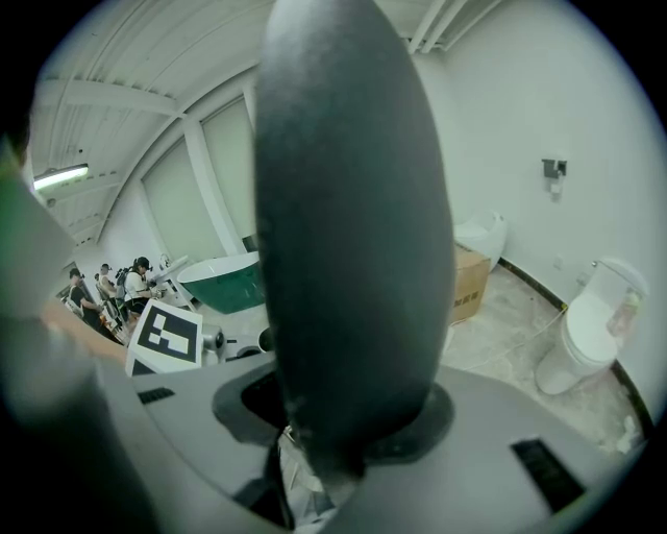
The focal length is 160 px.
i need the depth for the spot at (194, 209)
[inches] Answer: 69.7 in.
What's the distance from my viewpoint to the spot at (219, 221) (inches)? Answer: 71.1 in.
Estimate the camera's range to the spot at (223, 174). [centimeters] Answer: 163.3 cm.
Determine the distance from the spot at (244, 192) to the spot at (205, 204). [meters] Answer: 0.605 m.
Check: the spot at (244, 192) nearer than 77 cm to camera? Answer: No.
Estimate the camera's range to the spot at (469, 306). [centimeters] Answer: 85.8 cm.
